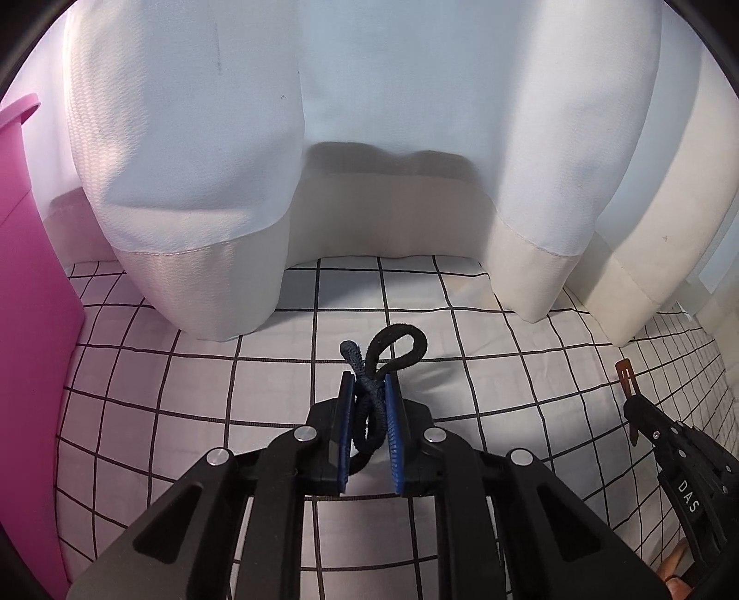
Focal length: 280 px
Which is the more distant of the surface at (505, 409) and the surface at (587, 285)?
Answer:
the surface at (587, 285)
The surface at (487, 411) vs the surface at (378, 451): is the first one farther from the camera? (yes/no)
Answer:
yes
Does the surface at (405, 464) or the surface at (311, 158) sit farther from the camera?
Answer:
the surface at (311, 158)
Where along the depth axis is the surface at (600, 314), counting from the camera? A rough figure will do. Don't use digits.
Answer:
eight inches
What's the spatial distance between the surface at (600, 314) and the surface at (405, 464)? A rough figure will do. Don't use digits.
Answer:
ten inches
